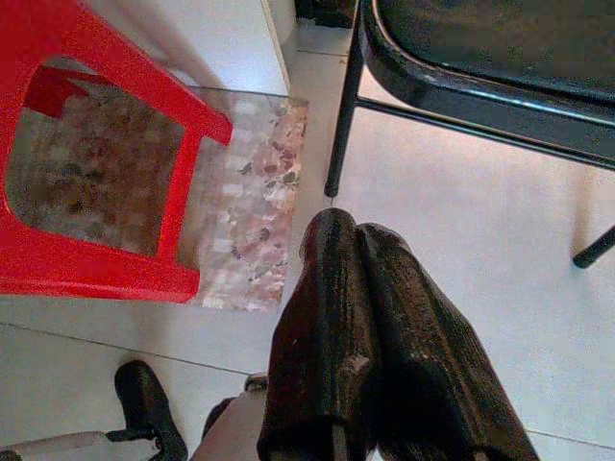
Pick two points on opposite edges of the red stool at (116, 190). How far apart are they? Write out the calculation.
True size ≈ 28.0 cm
Edges: (116, 33), (116, 298)
Apparent size = 298 − 33 = 265 px
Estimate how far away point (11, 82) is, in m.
0.289
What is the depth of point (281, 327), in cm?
6.5
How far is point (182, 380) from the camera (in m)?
0.611
